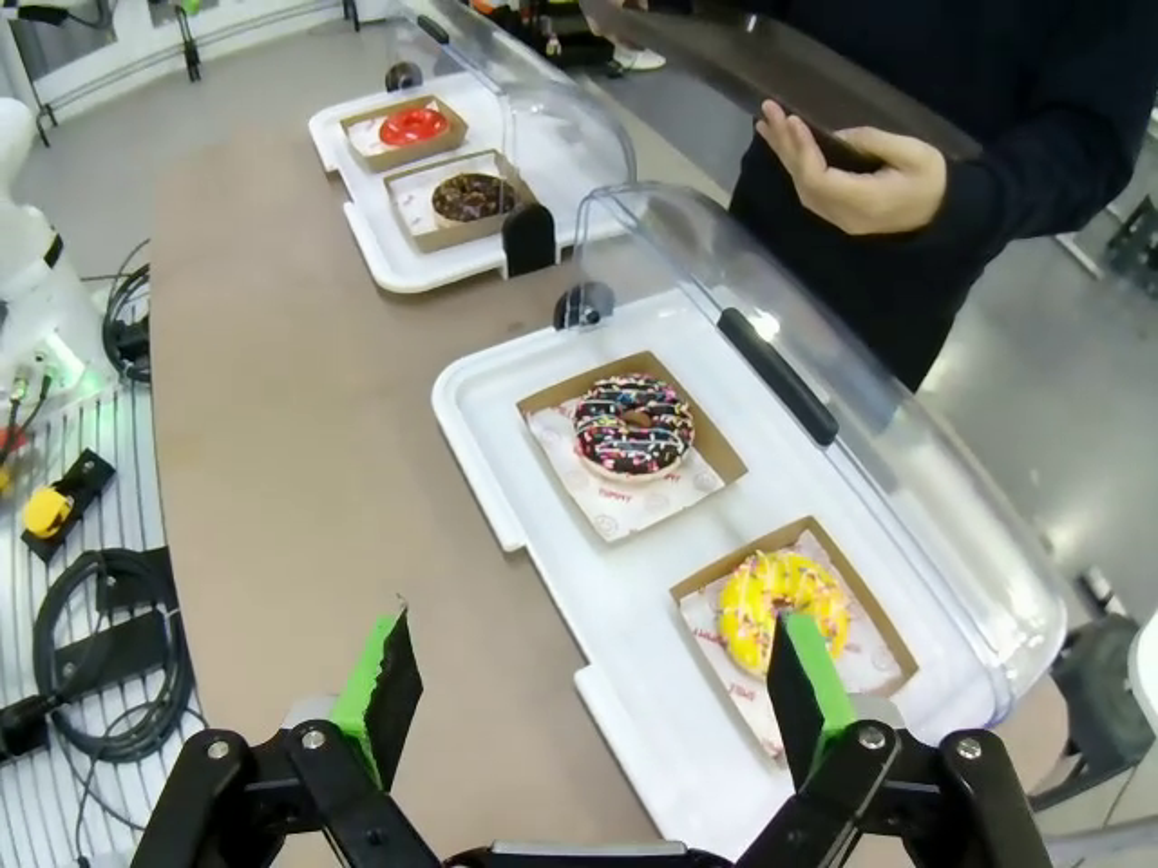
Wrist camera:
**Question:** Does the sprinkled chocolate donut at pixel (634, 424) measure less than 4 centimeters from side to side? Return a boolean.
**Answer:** False

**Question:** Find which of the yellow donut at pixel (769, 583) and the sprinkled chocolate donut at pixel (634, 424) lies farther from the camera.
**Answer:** sprinkled chocolate donut

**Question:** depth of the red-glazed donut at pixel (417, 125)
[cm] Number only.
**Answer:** 75.6

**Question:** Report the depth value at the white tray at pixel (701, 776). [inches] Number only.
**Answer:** 15.1

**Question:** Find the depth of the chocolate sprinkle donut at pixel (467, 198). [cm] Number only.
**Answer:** 67.7

